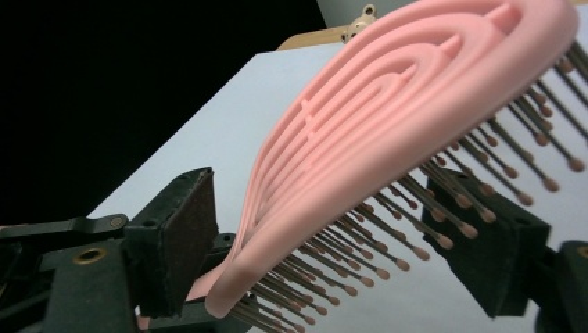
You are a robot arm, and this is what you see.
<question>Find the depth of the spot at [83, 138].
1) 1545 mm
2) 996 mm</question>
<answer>2</answer>
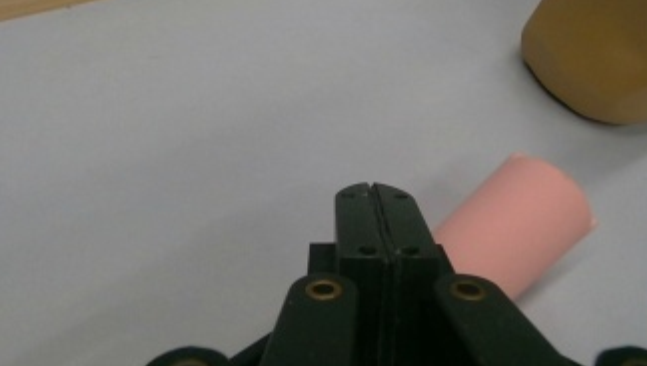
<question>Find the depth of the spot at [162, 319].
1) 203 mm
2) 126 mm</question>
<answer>2</answer>
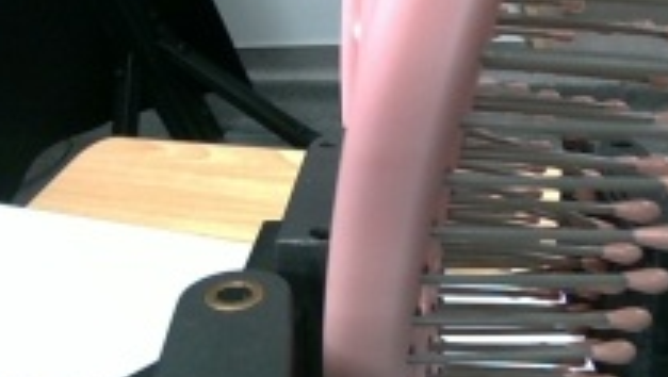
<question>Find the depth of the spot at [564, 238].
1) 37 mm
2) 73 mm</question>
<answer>2</answer>
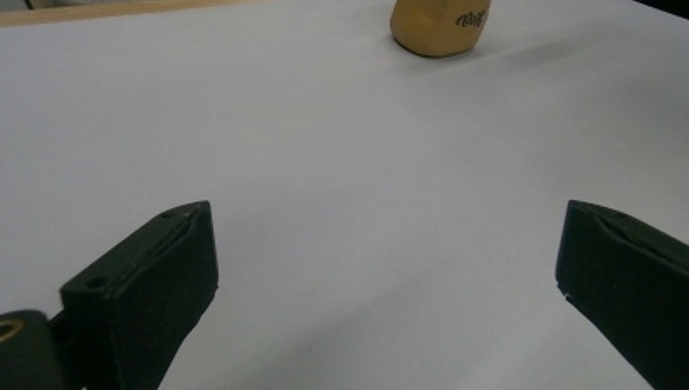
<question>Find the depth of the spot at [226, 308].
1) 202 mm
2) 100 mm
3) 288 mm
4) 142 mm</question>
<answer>4</answer>
